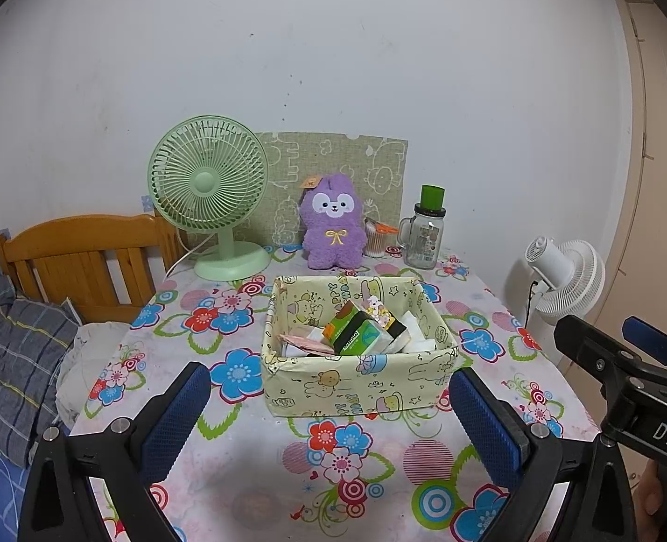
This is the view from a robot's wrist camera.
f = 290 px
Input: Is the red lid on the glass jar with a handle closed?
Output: The jar's lid is green, not red.
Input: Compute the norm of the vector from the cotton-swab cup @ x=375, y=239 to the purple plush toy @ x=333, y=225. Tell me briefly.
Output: Somewhere around 11.8 cm.
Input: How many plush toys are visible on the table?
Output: There is one plush toy on the table.
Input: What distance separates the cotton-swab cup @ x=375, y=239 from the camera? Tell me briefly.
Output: Around 66.6 cm.
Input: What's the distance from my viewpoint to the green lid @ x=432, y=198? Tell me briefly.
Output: Somewhere near 58.0 cm.
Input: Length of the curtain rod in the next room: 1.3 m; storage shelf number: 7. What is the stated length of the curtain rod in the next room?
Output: The stated length of the curtain rod is 1.3 m.
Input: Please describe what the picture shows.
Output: The picture shows a table with a floral cloth holding a fabric box of small packages, a green fan, a purple plush toy and a glass jar, with a wooden headboard to the left and a white fan to the right.
